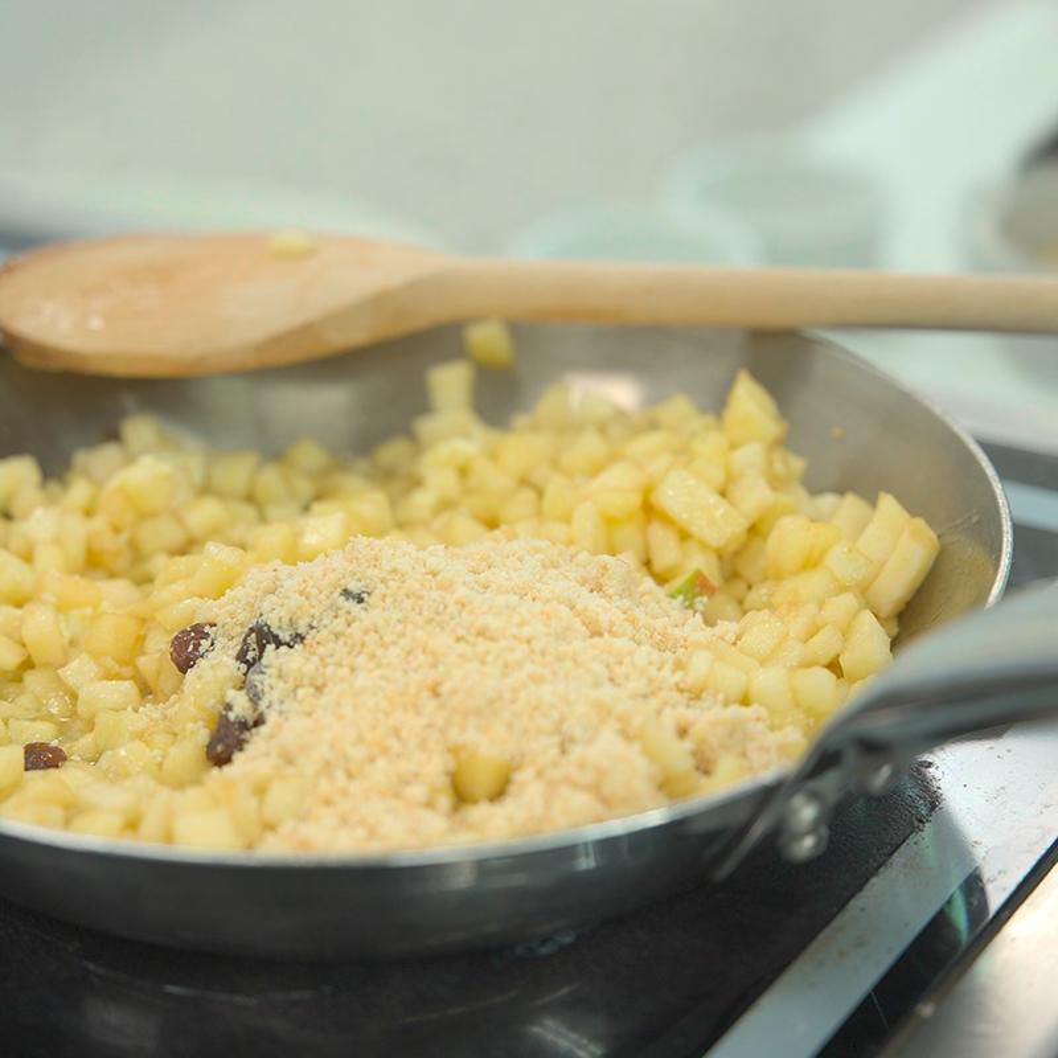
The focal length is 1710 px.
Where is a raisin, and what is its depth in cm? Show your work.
Position in the image: (230, 734)
Endpoints: (210, 762), (257, 713)
Size in pixels = √((257 − 210)² + (762 − 713)²) = 68 px
Actual size ≈ 1.5 cm
Depth = focal length × actual size ÷ size in pixels = 1710 × 1.5 ÷ 68 = 37.7 cm
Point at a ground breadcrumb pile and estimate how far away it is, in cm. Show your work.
Position in the image: (468, 696)
Endpoints: (188, 680), (802, 738)
Size in pixels = √((802 − 188)² + (738 − 680)²) = 617 px
Actual size ≈ 13.8 cm
Depth = focal length × actual size ÷ size in pixels = 1710 × 13.8 ÷ 617 = 38.2 cm
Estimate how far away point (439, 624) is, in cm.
40.2
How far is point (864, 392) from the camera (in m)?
0.509
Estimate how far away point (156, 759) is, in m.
0.403
